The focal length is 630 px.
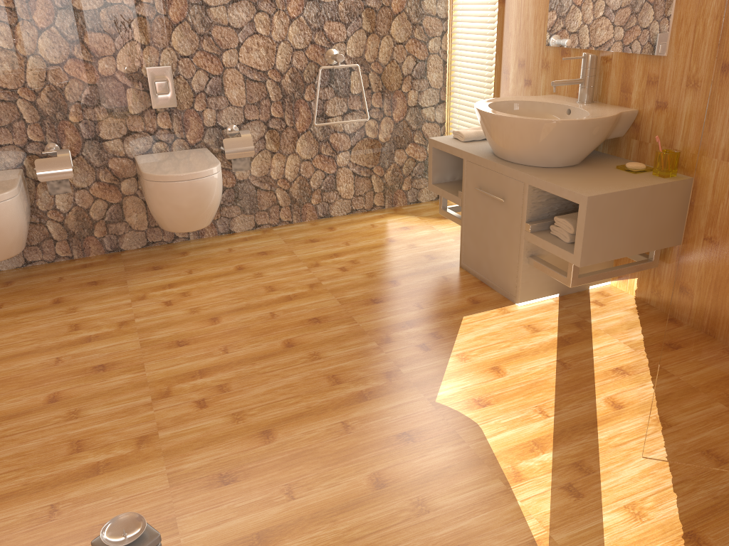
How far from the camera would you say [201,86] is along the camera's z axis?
3226 millimetres

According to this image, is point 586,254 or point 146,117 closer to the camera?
point 586,254

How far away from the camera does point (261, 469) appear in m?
1.79

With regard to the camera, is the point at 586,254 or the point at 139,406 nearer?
the point at 139,406

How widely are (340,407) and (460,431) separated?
0.39 m

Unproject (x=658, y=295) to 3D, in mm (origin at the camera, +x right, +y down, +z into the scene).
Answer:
(1211, 92, 2604)

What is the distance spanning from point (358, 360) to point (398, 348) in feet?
0.56

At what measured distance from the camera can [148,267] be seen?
125 inches

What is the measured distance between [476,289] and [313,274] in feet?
2.57

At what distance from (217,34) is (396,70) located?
1021 mm

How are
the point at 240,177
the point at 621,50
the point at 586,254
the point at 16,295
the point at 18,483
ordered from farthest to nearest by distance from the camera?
the point at 240,177, the point at 16,295, the point at 621,50, the point at 586,254, the point at 18,483

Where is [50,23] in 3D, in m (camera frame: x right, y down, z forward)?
(-1.43, -1.14, 2.87)

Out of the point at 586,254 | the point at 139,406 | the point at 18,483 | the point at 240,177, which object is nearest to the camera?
the point at 18,483

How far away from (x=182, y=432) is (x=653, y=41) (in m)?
2.19

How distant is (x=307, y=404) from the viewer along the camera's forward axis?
6.81ft

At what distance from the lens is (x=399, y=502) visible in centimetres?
166

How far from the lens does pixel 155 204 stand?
2947 millimetres

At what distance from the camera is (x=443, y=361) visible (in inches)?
90.2

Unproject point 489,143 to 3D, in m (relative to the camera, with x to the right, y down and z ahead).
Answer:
(0.54, -0.56, 2.73)

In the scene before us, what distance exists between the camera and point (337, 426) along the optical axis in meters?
1.96

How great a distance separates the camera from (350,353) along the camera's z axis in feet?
7.74

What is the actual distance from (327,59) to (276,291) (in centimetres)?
136

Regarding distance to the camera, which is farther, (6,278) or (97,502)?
(6,278)
